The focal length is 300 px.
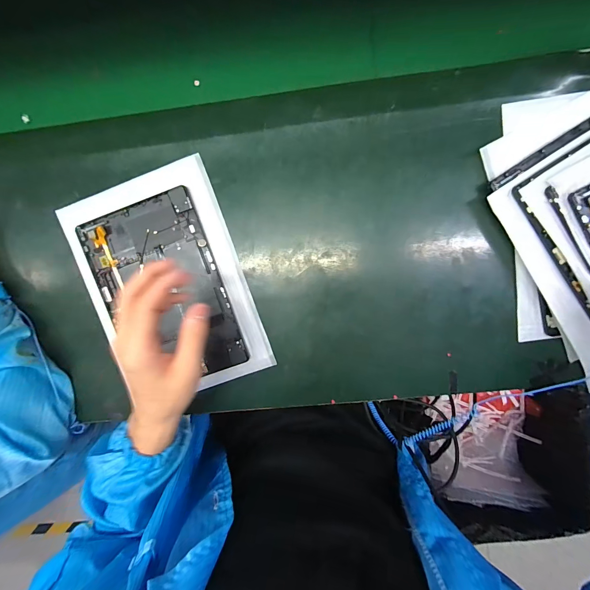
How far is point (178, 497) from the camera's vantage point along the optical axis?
30.0 cm

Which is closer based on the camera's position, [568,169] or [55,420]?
[568,169]

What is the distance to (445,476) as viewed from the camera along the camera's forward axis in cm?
61.8

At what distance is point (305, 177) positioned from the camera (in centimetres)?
37.0

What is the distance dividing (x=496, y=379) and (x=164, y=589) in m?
0.39

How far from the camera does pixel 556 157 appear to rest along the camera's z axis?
0.33 metres

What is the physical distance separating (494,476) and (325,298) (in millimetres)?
553

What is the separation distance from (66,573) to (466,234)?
524 millimetres

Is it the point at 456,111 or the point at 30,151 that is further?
the point at 30,151

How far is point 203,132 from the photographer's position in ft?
1.21

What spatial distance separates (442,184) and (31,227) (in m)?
0.52

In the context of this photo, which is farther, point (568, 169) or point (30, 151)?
point (30, 151)

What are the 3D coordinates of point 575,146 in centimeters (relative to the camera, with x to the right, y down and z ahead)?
(31.3, -16.6, 33.1)

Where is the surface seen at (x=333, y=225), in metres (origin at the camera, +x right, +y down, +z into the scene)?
(0.047, -0.087, 0.374)

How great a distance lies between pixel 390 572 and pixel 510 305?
31.1 centimetres

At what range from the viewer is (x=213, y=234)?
383 millimetres

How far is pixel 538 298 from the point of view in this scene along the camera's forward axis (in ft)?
1.18

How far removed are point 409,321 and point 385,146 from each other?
0.22 m

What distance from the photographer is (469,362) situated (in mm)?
377

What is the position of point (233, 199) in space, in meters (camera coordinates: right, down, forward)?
(-0.077, -0.121, 0.379)

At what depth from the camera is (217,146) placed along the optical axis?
37.1cm
